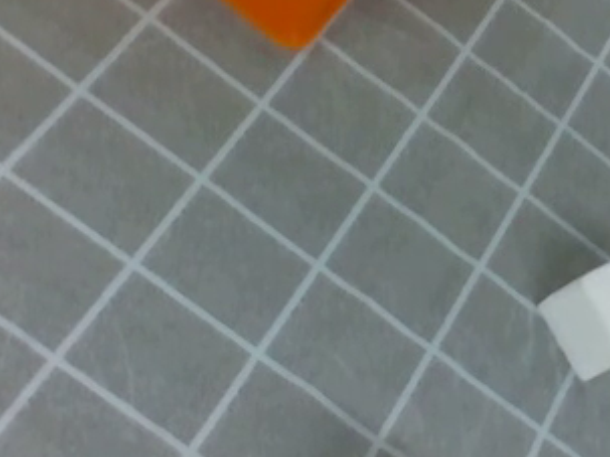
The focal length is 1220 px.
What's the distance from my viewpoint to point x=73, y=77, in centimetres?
about 41cm
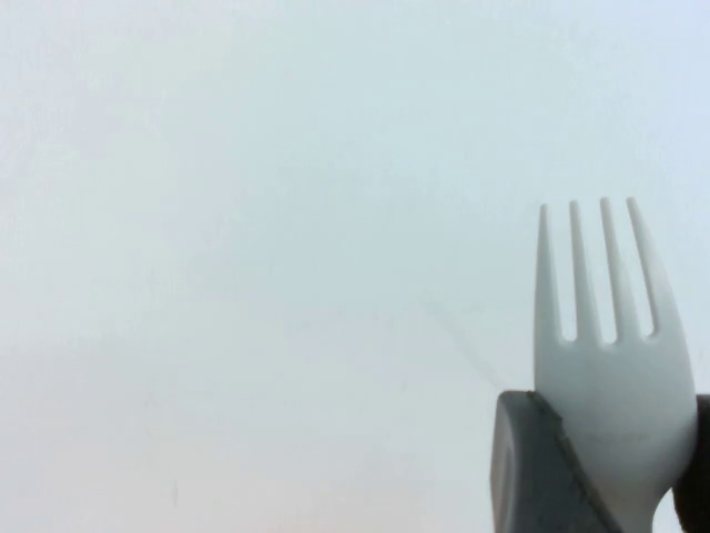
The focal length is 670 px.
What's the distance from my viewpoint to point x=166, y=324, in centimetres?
about 25cm
